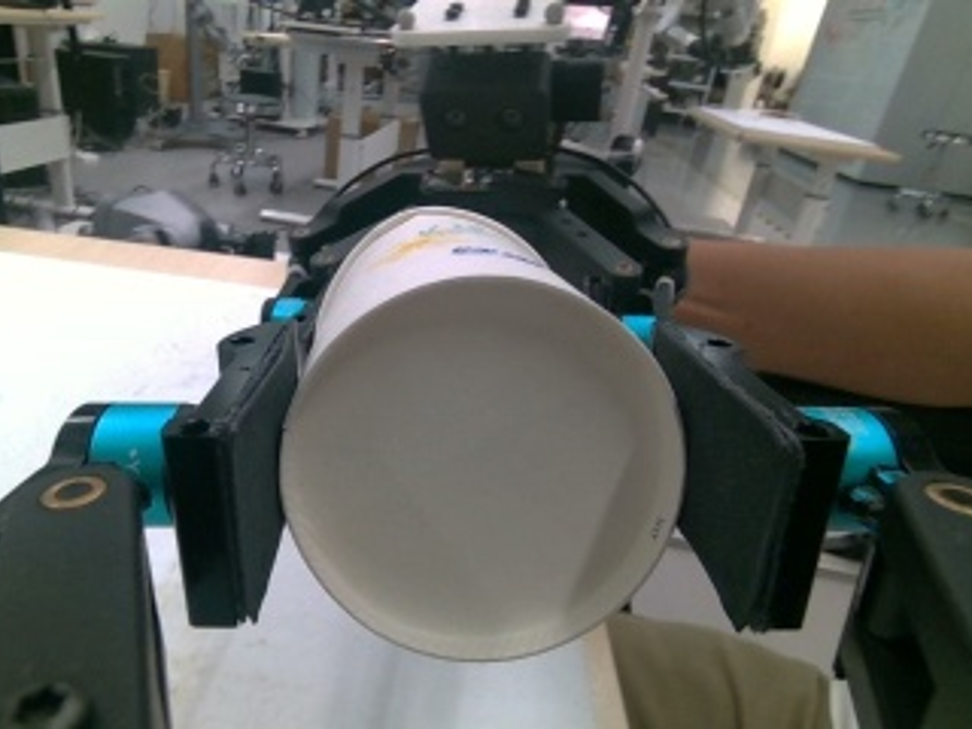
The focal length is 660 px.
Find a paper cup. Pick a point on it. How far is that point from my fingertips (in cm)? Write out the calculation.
Where the fingertips would meet: at (469, 408), depth ≈ 11.4 cm
Paper cup: at (481, 466), depth ≈ 8.2 cm
Ahead = object depth - fingertip depth = 8.2 - 11.4 = -3.2 cm
Right of the fingertips ≈ -0.1 cm
Down from the fingertips ≈ 0.5 cm
Straight-line distance = sqrt(ahead^2 + right^2 + down^2) = sqrt((-3.2)^2 + (-0.1)^2 + 0.5^2) = 3.2 cm
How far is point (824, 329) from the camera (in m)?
0.305
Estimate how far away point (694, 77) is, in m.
3.922
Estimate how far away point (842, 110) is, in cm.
382.6
